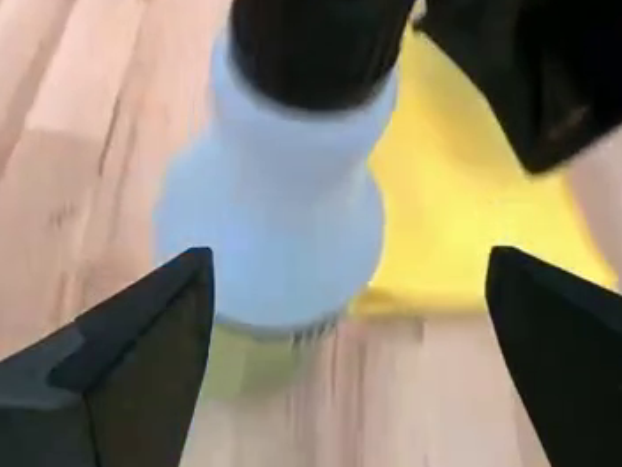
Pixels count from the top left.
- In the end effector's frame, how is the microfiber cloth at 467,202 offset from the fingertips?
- Right 8.3 centimetres / down 7.3 centimetres / forward 20.7 centimetres.
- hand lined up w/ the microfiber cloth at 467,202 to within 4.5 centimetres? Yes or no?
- No.
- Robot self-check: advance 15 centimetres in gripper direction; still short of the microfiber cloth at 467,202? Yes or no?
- Yes.
